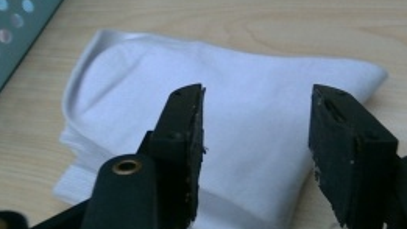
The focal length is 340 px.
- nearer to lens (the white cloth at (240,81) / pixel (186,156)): pixel (186,156)
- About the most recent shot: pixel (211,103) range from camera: 18.5 centimetres
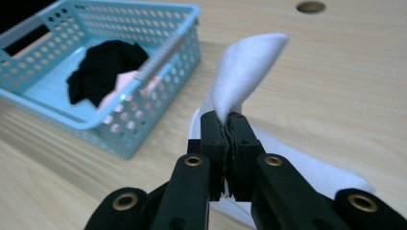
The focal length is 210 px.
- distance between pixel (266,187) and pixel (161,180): 17.8 centimetres
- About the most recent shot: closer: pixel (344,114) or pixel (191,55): pixel (344,114)
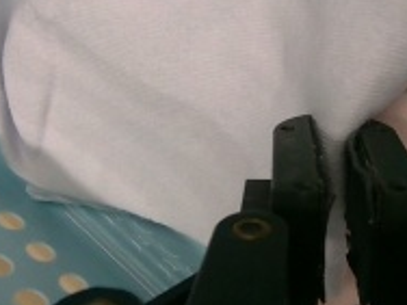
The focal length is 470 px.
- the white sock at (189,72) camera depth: 10.9 centimetres
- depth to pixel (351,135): 9.0 centimetres
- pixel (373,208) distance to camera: 7.3 centimetres
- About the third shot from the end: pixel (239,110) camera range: 17.9 centimetres
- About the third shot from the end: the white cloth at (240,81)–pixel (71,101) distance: 10.7 centimetres
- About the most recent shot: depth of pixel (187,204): 12.7 centimetres
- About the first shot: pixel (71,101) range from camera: 21.6 centimetres
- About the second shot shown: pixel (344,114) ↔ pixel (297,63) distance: 9.8 centimetres
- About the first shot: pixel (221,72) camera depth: 19.4 centimetres
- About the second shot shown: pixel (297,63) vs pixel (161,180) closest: pixel (161,180)
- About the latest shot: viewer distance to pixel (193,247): 15.6 centimetres
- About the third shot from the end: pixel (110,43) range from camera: 23.8 centimetres
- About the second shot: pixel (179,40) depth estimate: 23.6 centimetres
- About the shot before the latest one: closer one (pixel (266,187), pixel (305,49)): pixel (266,187)
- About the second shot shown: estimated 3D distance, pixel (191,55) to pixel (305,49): 17.1 centimetres
